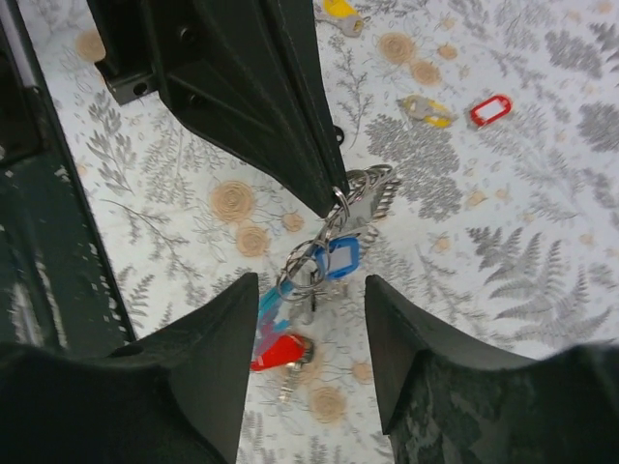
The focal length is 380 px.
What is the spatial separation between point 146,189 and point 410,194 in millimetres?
238

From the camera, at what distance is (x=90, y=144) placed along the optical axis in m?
0.341

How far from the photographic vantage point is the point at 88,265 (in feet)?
1.025

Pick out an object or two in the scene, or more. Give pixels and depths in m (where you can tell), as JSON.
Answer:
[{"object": "metal keyring", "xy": [338, 208]}, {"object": "blue-tagged key", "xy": [338, 257]}, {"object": "loose red tag", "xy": [490, 109], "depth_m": 0.378}, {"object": "red-tagged key", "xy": [282, 352], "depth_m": 0.300}]

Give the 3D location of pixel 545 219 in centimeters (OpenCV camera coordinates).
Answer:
(22.0, -1.6, 35.5)

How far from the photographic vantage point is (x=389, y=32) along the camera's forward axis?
1.311ft

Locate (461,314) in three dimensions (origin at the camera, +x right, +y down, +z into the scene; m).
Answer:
(0.128, 0.067, 0.325)

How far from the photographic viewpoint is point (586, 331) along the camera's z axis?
329 millimetres

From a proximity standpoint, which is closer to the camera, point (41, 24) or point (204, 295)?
point (204, 295)

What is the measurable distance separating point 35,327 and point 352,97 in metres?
0.342

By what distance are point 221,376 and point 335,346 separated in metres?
0.230

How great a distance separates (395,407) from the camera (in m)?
0.094

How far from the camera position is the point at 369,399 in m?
0.301

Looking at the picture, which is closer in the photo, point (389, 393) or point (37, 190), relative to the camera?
point (389, 393)

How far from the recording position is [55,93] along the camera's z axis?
0.352 metres

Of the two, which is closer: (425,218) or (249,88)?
(249,88)

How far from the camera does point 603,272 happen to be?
0.345 meters

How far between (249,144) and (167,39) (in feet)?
0.156
